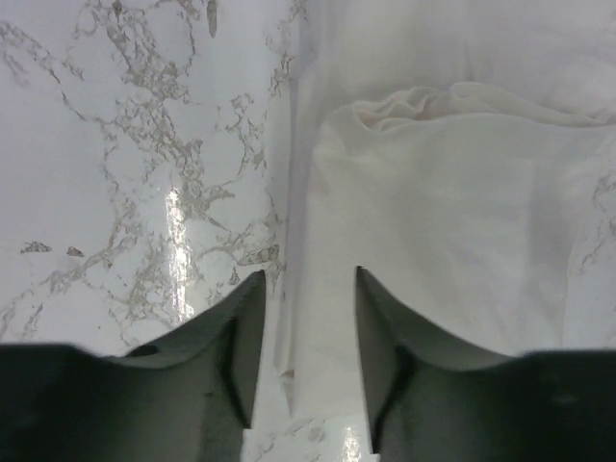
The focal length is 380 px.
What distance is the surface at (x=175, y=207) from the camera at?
In camera coordinates, the surface at (x=175, y=207) has a depth of 21.9 cm.
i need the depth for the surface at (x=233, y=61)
Relative to the camera, the surface at (x=233, y=61) sits at a depth of 20.8 cm.
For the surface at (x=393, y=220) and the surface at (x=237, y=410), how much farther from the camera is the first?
The surface at (x=393, y=220) is more remote from the camera than the surface at (x=237, y=410) by 14.1 cm.
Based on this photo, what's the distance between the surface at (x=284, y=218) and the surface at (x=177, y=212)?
The actual distance between the surface at (x=284, y=218) and the surface at (x=177, y=212) is close to 6.2 cm.
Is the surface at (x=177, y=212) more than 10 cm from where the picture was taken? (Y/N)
Y
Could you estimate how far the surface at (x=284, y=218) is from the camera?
In camera coordinates, the surface at (x=284, y=218) has a depth of 22.9 cm.
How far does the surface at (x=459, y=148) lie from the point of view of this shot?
The range from the camera to the surface at (x=459, y=148) is 22.7 cm.
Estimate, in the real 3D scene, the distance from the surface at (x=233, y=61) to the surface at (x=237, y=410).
A string stretched from the surface at (x=233, y=61) to the surface at (x=237, y=410) would measure 18.3 cm.
